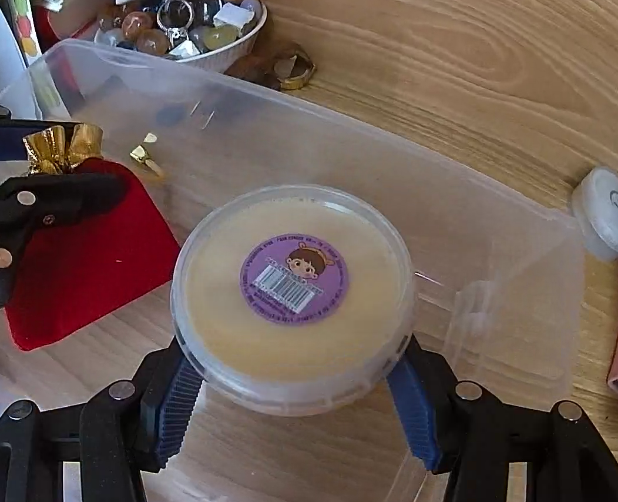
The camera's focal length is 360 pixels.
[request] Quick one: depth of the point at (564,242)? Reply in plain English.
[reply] About 10.7 cm from the camera.
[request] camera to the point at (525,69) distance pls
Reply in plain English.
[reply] The point at (525,69) sits about 17.8 cm away.
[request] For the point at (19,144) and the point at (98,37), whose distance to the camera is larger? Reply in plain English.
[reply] It's the point at (98,37).
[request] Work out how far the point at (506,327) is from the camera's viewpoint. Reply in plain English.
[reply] I'd say 15.1 cm.
